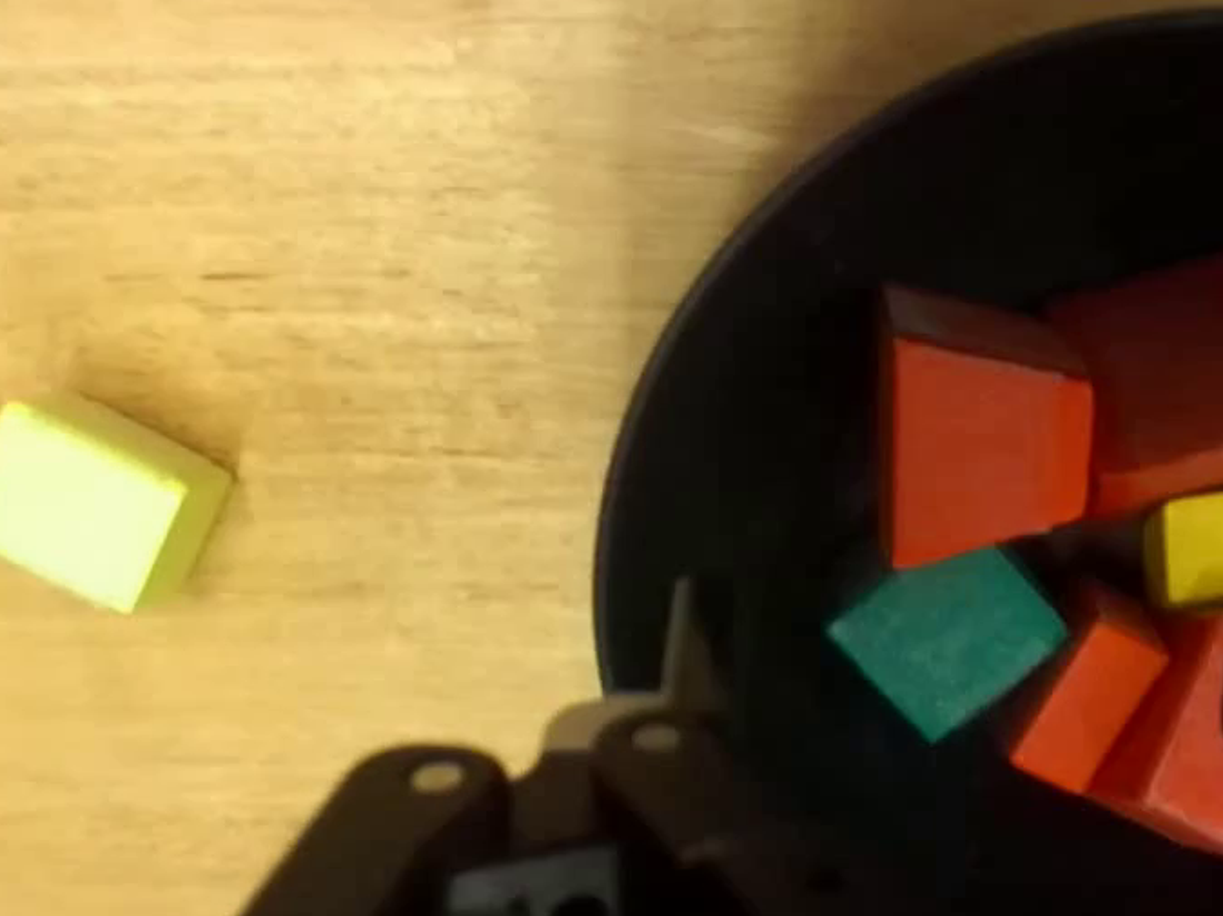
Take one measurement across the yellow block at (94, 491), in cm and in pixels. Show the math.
Actual span: about 3.3 cm
Endpoints: (49, 583), (131, 418)
Span in the image = sqrt((131 - 49)^2 + (583 - 418)^2) = 184 px
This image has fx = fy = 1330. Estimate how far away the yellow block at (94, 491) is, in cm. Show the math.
Depth = focal length * actual span / span in the image = 1330 * 3.3 / 184 = 23.9 cm
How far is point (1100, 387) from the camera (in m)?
0.224
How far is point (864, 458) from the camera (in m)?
0.256
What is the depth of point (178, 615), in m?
0.275
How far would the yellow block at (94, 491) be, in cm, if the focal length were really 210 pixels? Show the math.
Depth = focal length * actual span / span in the image = 210 * 3.3 / 184 = 3.8 cm
